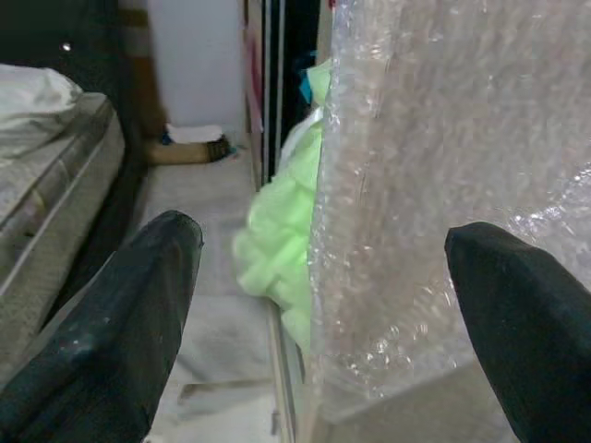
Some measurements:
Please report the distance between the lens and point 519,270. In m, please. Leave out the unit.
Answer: 0.072
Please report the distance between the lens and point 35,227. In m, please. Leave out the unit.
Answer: 0.791
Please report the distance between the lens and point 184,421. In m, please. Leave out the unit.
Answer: 0.839
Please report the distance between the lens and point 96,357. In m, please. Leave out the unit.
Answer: 0.055
